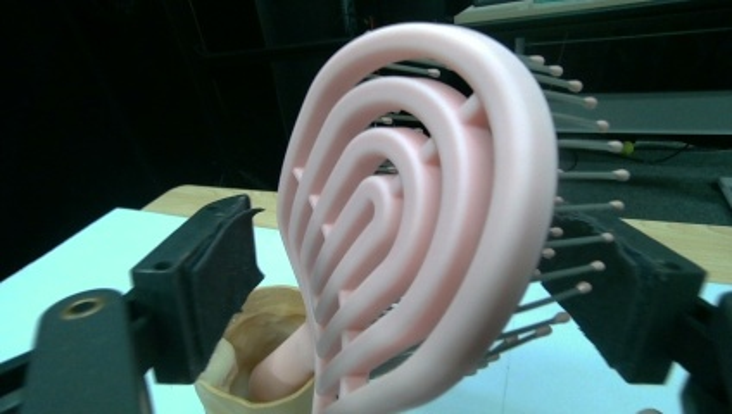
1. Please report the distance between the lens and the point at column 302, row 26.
The distance between the lens and the point at column 302, row 26 is 1.44 m.
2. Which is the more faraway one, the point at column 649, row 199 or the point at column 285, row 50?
Depth comparison of the point at column 649, row 199 and the point at column 285, row 50: the farther is the point at column 649, row 199.
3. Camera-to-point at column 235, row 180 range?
Relative to the camera, the point at column 235, row 180 sits at a depth of 1.51 m.
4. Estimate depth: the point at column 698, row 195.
From the viewpoint of this photo, the point at column 698, row 195 is 1.44 m away.
